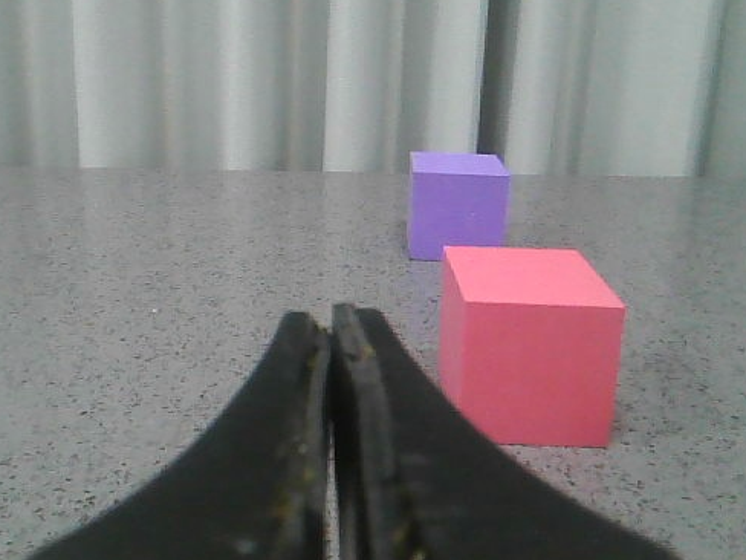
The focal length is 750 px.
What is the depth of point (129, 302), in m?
0.422
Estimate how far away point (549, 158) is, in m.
0.738
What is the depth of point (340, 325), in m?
0.111
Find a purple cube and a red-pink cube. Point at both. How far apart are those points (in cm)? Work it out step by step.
Purple cube: pixel (457, 196), depth ≈ 48.0 cm
Red-pink cube: pixel (532, 322), depth ≈ 28.5 cm
Gap in the image plane ≈ 4.6 cm
Depth gap = 48.0 - 28.5 = 19.5 cm
Distance = sqrt(gap in the image plane^2 + depth gap^2) = sqrt(4.6^2 + 19.5^2) = 20.0 cm
